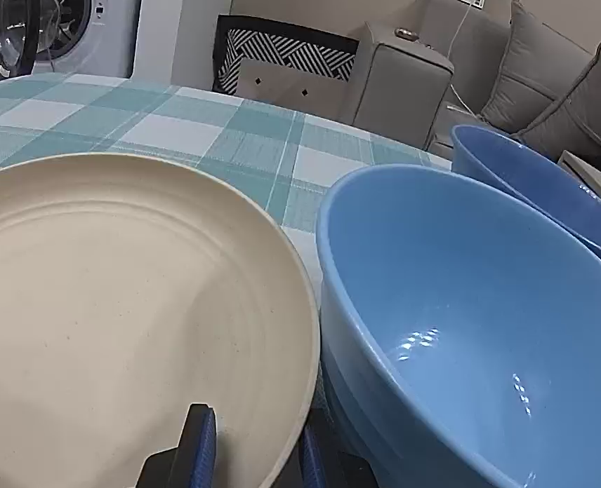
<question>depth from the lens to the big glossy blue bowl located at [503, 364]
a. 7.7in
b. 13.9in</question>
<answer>a</answer>
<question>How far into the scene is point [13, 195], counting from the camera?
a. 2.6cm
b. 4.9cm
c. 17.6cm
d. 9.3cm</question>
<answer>c</answer>
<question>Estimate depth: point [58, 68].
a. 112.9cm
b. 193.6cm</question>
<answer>a</answer>
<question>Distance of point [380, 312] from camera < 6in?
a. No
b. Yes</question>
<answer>a</answer>
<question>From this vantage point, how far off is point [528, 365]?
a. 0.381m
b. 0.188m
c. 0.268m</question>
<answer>b</answer>
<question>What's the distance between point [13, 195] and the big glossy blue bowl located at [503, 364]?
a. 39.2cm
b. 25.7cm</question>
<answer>b</answer>
